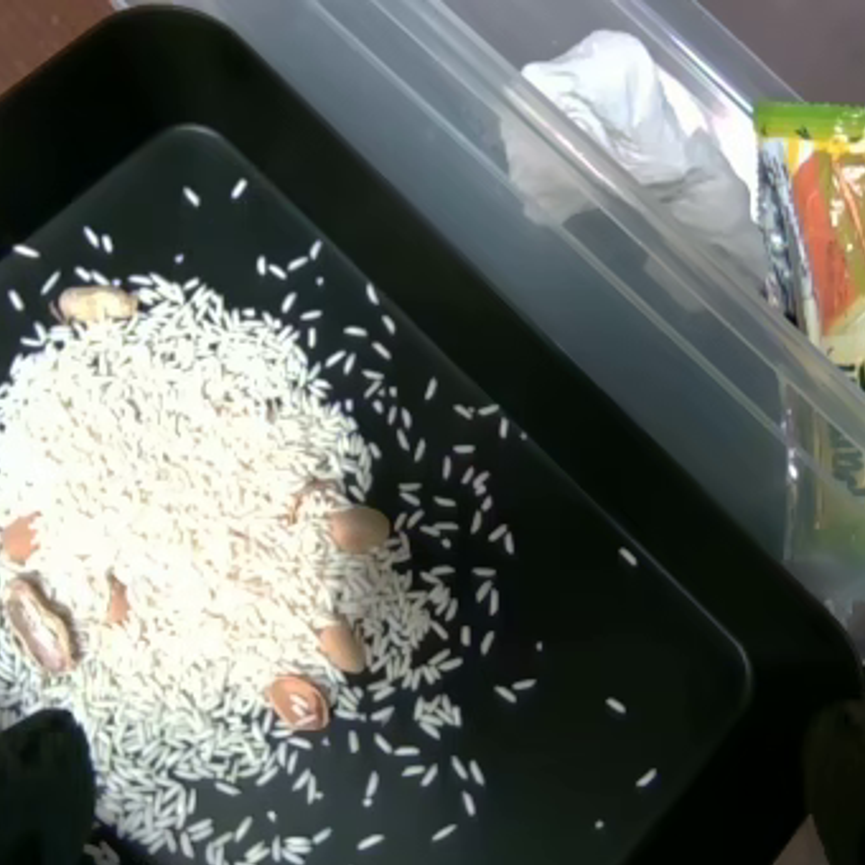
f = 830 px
What's the approach distance from the fingertips to the shallow black rectangular tub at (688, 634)? Report lengths in millimeters. Number only. 129
How far across, left or right, is the shallow black rectangular tub from the jaws? Report lengths in millimeters. 74 right
